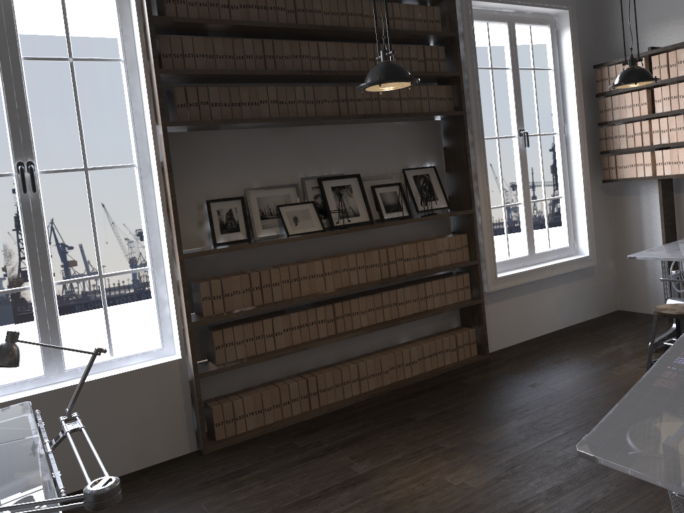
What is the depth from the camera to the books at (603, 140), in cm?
570.4
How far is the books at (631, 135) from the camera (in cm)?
546.8
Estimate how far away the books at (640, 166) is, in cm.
541.8
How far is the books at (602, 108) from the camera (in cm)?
567.3
